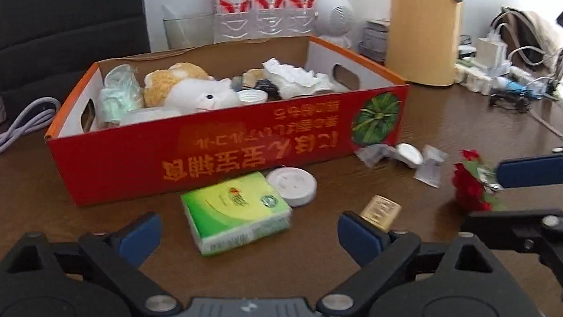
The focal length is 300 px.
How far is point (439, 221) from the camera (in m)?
0.20
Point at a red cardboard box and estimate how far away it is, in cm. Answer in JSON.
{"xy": [211, 153], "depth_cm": 23.5}
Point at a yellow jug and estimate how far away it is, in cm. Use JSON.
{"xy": [425, 7], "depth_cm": 39.5}
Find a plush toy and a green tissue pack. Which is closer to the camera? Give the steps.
Plush toy: pixel (195, 92), depth ≈ 31.6 cm
Green tissue pack: pixel (237, 211), depth ≈ 19.8 cm
Depths: 19.8 < 31.6
Answer: green tissue pack
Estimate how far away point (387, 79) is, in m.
0.29
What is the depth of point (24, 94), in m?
0.36
